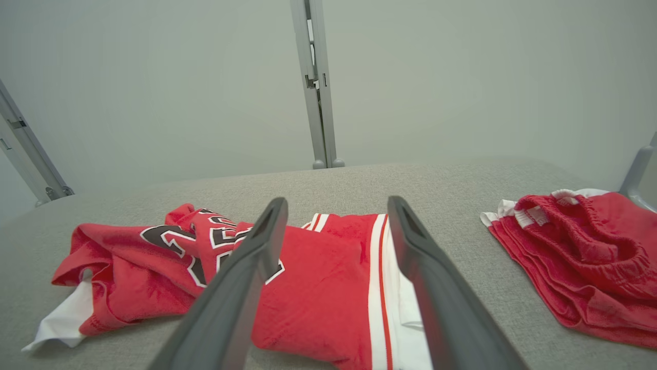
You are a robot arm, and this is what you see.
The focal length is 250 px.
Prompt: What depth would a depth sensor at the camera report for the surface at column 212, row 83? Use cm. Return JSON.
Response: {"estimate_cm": 74.3}

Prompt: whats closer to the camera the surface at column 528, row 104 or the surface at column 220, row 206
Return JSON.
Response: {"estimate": "surface at column 220, row 206"}

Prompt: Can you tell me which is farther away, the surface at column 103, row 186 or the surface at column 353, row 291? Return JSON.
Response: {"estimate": "surface at column 103, row 186"}

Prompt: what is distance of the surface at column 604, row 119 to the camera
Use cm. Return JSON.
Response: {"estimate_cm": 72.3}

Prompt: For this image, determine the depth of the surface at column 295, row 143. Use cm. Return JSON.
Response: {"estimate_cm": 82.5}

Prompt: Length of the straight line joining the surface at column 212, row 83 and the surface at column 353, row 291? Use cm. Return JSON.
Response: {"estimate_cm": 75.5}

